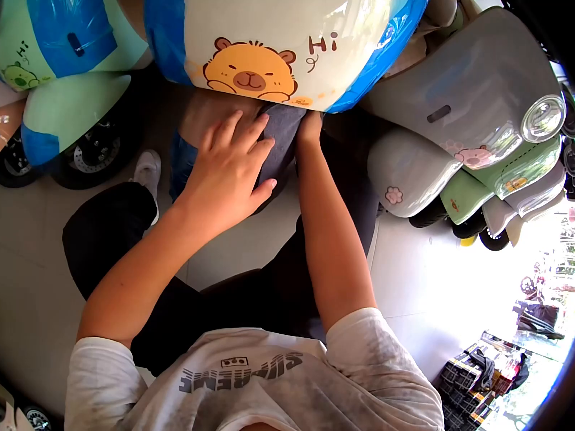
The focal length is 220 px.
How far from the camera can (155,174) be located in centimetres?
66.9

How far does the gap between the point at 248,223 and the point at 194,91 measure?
707 millimetres

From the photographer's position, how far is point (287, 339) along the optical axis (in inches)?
14.30

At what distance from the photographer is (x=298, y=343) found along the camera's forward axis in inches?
13.78

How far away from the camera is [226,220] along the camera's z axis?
24.1 cm

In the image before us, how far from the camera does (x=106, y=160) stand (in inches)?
21.20

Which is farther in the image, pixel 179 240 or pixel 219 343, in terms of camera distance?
pixel 219 343

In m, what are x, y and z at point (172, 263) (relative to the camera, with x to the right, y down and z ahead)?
(-0.127, 0.054, 0.220)

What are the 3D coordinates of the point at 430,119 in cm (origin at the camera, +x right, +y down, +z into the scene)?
(31.0, -19.8, 36.4)

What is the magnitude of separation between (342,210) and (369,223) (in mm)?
122

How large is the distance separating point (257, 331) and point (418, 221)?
869 mm

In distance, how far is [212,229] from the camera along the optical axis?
0.23 meters

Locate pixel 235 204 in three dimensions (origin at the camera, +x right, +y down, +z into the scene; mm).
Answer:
(-59, -13, 245)

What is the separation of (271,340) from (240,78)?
1.341 feet

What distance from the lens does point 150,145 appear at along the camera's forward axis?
65.7cm

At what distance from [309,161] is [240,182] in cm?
17.0

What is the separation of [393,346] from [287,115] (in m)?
0.37

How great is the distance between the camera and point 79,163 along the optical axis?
1.455 ft

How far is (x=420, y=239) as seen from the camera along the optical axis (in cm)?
108.5
